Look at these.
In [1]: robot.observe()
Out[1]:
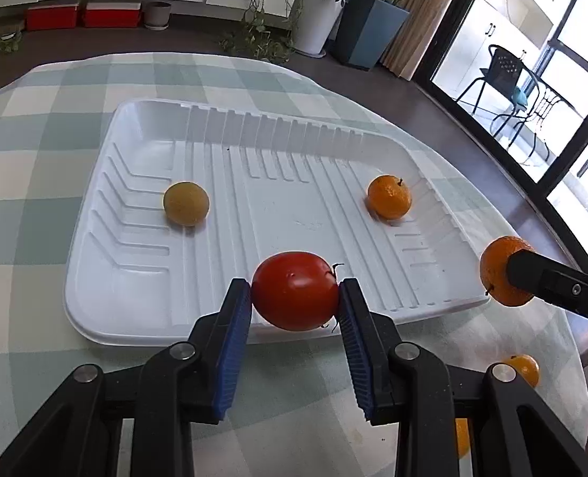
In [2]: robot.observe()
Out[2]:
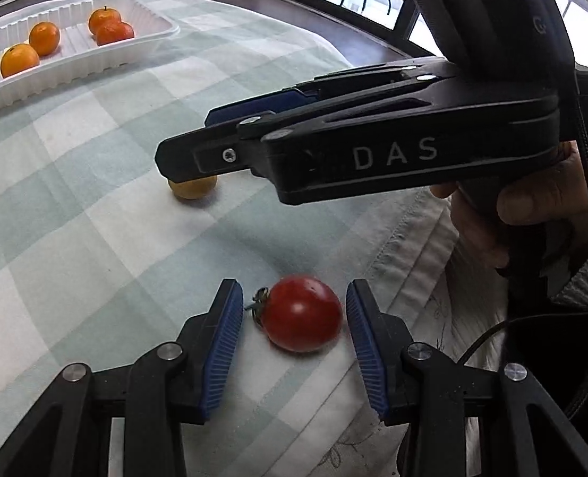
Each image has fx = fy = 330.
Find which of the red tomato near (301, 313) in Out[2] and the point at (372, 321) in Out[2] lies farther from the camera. the red tomato near (301, 313) in Out[2]
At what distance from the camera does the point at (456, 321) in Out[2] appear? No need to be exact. about 0.17 m
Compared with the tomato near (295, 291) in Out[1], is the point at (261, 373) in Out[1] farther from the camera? yes
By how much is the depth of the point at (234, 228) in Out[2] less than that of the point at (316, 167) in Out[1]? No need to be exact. 0.14 m
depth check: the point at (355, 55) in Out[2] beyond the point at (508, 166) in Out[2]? yes
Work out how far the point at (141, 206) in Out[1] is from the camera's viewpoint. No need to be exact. about 0.22 m
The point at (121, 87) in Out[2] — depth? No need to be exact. about 0.23 m
